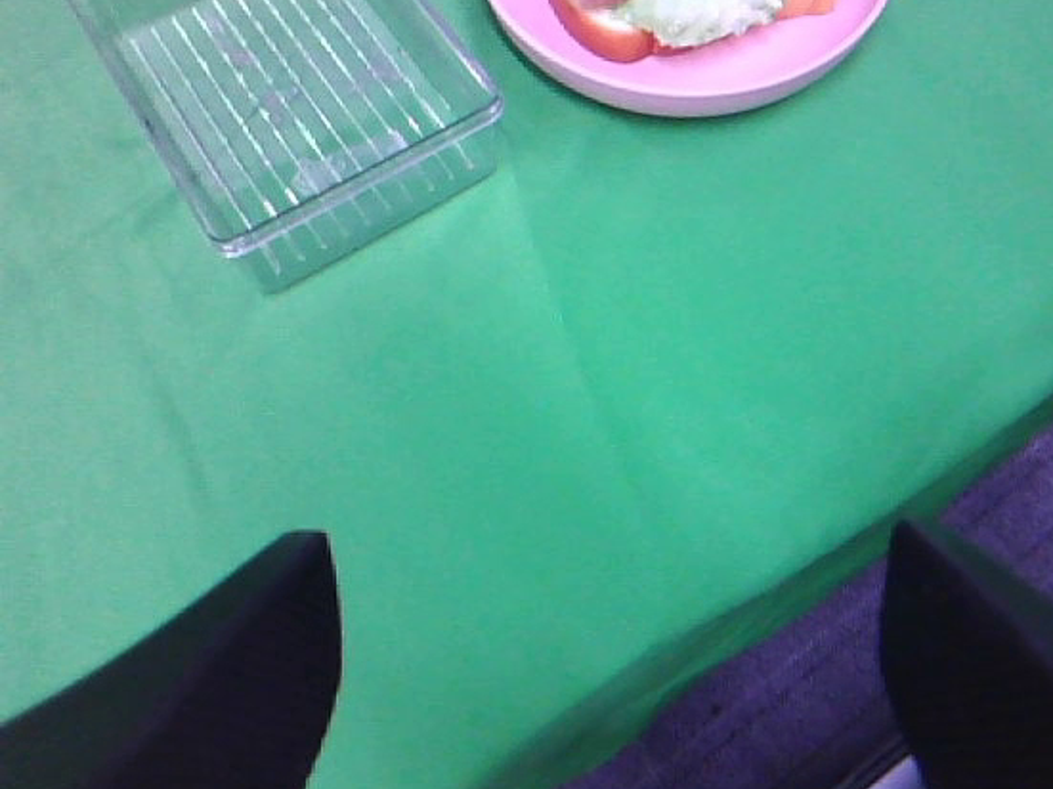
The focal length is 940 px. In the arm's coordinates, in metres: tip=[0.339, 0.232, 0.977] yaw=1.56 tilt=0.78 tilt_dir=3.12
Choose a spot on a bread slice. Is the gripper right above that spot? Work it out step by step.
Bread slice: at (601, 31)
Spot straight below the gripper: (583, 703)
Error right in the image ≈ 0.003 m
Error up in the image ≈ 0.304 m
Image right, in the arm's axes = (cos(yaw), sin(yaw)) = (cos(1.56), sin(1.56)) = (0.011, 1.000)
Image up, in the arm's axes = (-sin(yaw), cos(yaw)) = (-1.000, 0.011)
Move = error right × image right + error up × image up = 0.003 × (0.011, 1.000) + 0.304 × (-1.000, 0.011) = (-0.304, 0.006) m
Goal = tip + move = (0.339, 0.232) + (-0.304, 0.006) = (0.035, 0.238) m
Distance to move = √((-0.304)² + 0.006²) = 0.304 m
Lined up (within 0.02 m)? 0.304 ≥ 0.02, so no
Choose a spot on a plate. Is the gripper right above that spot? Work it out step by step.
Plate: at (750, 71)
Spot straight below the gripper: (583, 703)
Error right in the image ≈ 0.076 m
Error up in the image ≈ 0.292 m
Image right, in the arm's axes = (cos(yaw), sin(yaw)) = (cos(1.56), sin(1.56)) = (0.011, 1.000)
Image up, in the arm's axes = (-sin(yaw), cos(yaw)) = (-1.000, 0.011)
Move = error right × image right + error up × image up = 0.076 × (0.011, 1.000) + 0.292 × (-1.000, 0.011) = (-0.291, 0.079) m
Goal = tip + move = (0.339, 0.232) + (-0.291, 0.079) = (0.048, 0.311) m
Distance to move = √((-0.291)² + 0.079²) = 0.302 m
Lined up (within 0.02 m)? 0.302 ≥ 0.02, so no
